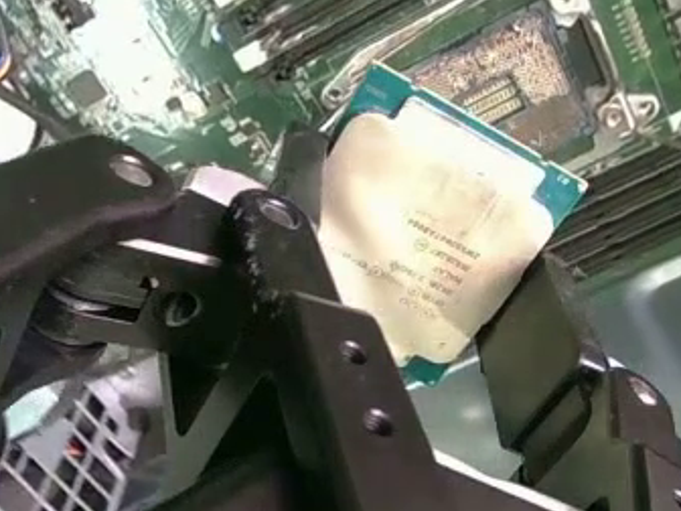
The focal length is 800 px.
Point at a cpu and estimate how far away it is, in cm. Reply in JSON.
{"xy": [438, 224], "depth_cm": 14.3}
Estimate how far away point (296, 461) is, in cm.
7.8
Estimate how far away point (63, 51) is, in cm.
27.2
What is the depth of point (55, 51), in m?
0.272
